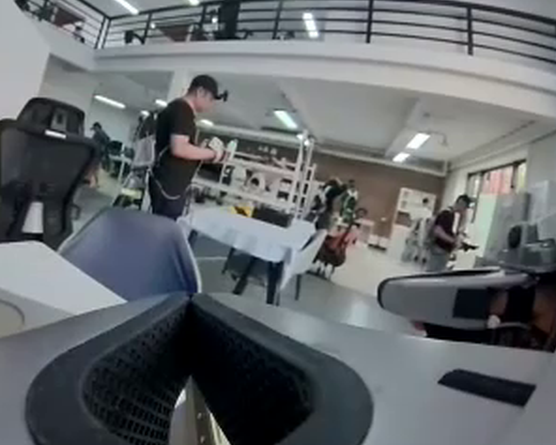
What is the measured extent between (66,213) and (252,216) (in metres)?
1.182

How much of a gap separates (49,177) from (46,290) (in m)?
1.005

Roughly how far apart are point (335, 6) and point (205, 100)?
295.7 cm

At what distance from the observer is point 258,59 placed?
331.3cm

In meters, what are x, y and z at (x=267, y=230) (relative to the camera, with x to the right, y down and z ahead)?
(-0.059, 0.046, 1.746)

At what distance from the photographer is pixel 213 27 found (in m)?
3.852

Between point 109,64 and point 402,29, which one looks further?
point 109,64

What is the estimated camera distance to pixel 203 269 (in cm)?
278.8

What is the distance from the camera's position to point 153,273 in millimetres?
852

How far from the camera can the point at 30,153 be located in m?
0.913

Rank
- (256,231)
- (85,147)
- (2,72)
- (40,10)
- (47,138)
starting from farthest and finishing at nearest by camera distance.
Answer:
1. (40,10)
2. (2,72)
3. (256,231)
4. (85,147)
5. (47,138)

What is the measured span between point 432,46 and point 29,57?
4966 mm

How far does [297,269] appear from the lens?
5.434ft

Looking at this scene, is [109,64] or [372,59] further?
[109,64]

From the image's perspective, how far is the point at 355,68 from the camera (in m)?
3.106

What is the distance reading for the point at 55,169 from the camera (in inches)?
41.66

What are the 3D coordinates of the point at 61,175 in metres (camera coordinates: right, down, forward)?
(-1.037, -0.191, 1.100)

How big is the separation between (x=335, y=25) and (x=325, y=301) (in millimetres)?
3452

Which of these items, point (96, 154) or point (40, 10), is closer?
point (96, 154)

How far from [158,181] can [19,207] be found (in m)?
0.868

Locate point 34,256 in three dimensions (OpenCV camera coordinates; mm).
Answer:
(-501, 101, 469)

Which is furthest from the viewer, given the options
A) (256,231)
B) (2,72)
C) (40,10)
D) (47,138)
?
(40,10)

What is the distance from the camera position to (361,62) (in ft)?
10.106
